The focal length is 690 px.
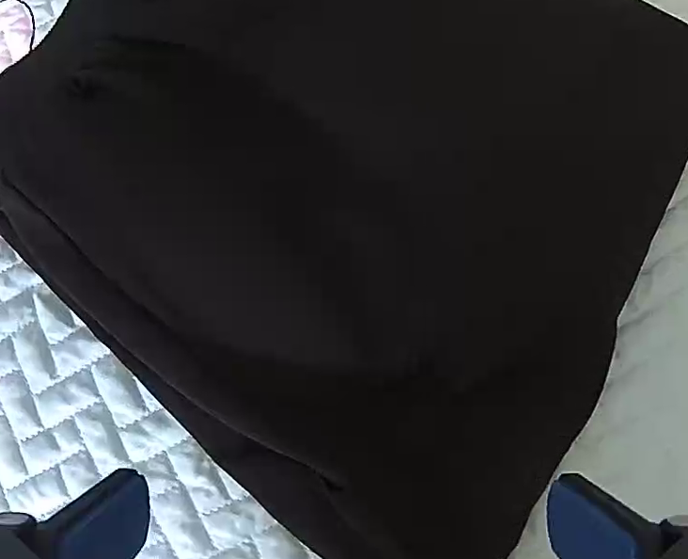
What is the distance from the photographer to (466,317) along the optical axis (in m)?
0.266

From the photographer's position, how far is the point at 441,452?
25.8 centimetres

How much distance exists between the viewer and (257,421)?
26.2 cm

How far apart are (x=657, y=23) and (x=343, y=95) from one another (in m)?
0.159

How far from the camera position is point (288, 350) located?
0.873 ft

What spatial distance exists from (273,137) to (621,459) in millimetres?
200

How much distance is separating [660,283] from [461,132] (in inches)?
4.30

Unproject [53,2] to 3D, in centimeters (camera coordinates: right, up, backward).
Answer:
(-17.6, 16.9, -38.0)

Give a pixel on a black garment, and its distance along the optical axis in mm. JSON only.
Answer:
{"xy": [342, 229], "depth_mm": 280}

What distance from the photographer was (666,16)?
0.307 m

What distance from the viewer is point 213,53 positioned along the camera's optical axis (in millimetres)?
314

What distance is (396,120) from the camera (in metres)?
0.292

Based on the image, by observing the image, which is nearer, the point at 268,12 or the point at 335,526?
the point at 335,526

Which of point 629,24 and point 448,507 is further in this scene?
point 629,24

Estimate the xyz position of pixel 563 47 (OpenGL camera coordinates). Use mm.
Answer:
(99, 107, -300)

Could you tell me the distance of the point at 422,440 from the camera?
0.848 feet
